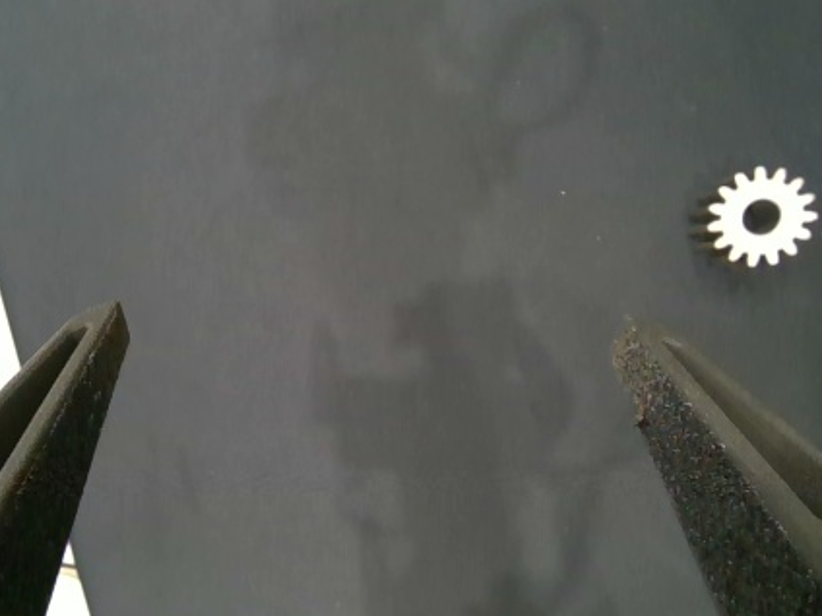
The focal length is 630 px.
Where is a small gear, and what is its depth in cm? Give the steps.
Position in the image: (764, 192)
Edges: (730, 256), (789, 182)
Size in pixels = sqrt((789 - 730)^2 + (256 - 182)^2) = 95 px
Physical size ≈ 3.8 cm
Depth = focal length * physical size / size in pixels = 630 * 3.8 / 95 = 25.2 cm
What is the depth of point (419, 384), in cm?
33.7
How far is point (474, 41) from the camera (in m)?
0.308
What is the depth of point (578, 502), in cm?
32.7
